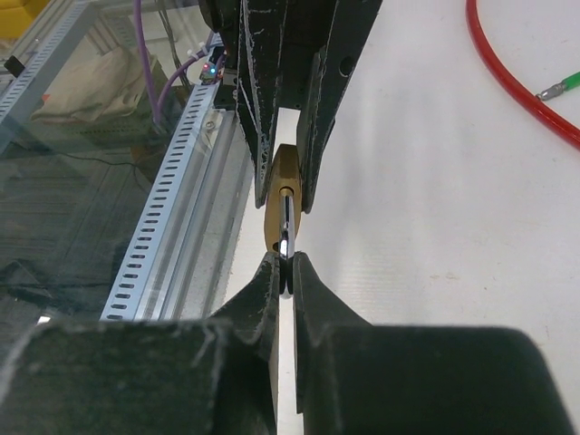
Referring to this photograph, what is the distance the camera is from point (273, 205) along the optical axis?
0.175m

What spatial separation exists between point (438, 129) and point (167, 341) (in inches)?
15.97

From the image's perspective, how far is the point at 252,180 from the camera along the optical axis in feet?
1.308

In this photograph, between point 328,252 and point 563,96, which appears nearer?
point 328,252

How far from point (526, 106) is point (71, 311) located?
1.718 ft

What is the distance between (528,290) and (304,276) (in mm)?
257

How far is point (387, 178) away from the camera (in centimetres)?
36.5

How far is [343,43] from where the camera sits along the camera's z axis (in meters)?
0.169

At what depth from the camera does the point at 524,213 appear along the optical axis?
31.7cm

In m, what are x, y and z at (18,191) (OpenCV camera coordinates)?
(-0.373, -0.039, 0.477)

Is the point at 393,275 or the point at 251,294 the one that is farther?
the point at 393,275

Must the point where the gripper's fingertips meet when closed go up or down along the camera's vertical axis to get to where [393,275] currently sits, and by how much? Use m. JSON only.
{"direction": "down", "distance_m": 0.031}

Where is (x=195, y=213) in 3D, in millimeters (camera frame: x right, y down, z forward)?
(-107, -7, 394)

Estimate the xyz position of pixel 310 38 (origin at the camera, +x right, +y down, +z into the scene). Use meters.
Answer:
(0.010, -0.097, 0.188)

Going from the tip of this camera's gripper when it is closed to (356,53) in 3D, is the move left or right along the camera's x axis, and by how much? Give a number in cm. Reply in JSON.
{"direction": "right", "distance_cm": 3.4}

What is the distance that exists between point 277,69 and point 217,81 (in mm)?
373

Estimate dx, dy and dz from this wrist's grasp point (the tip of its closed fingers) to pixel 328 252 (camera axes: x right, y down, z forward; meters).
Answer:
(0.037, 0.013, 0.186)

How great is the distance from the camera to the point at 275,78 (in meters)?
0.175

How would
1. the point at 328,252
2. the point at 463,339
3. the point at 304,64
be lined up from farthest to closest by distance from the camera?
the point at 328,252
the point at 304,64
the point at 463,339

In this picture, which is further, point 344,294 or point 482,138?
point 482,138

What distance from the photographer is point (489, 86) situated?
0.400 m

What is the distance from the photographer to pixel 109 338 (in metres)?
0.034

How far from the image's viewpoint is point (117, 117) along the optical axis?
538 mm

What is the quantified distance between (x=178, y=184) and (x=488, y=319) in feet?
1.136

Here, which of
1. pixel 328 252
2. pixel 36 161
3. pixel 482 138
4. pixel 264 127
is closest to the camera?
pixel 264 127

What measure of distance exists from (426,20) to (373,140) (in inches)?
8.96

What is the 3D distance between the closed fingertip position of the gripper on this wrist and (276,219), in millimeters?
29
